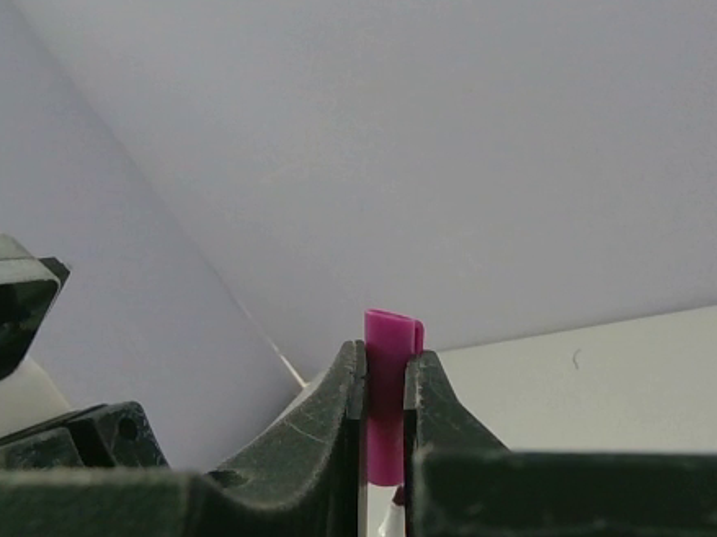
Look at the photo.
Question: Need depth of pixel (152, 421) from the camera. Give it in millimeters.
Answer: about 897 millimeters

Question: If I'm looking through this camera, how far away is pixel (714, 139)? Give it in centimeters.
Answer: about 50.9 centimeters

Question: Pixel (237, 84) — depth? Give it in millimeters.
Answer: about 768 millimeters

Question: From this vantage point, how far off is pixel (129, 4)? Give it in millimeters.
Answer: about 790 millimeters

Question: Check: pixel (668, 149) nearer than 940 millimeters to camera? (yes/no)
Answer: yes

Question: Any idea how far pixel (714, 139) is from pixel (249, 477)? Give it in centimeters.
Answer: about 54.7 centimeters

